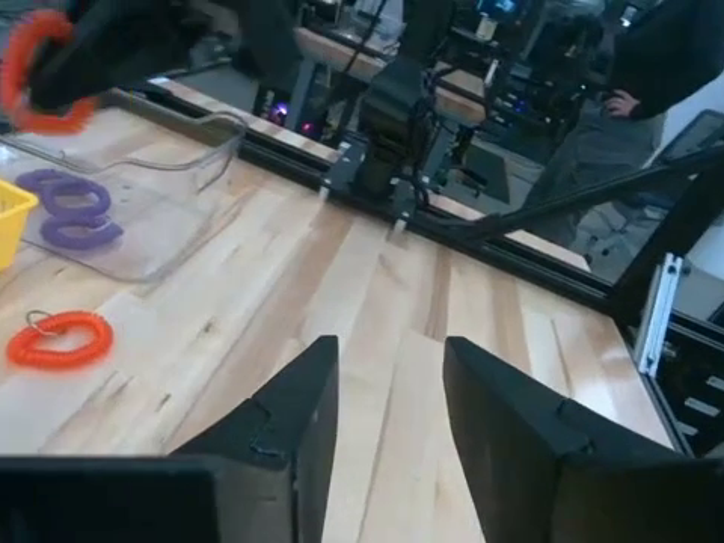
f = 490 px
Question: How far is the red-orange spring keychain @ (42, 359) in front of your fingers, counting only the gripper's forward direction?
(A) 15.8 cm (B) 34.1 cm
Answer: A

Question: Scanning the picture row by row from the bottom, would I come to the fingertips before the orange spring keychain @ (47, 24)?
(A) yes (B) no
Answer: A

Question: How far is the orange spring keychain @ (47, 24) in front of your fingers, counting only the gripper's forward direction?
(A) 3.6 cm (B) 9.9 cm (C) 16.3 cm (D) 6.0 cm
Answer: C

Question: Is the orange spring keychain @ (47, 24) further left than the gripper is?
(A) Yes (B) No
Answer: A

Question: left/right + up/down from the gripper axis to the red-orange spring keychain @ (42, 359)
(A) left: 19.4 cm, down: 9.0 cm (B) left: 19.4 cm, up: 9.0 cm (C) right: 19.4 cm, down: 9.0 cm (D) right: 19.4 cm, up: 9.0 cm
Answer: A

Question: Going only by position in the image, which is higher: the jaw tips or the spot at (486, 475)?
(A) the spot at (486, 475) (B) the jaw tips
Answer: B

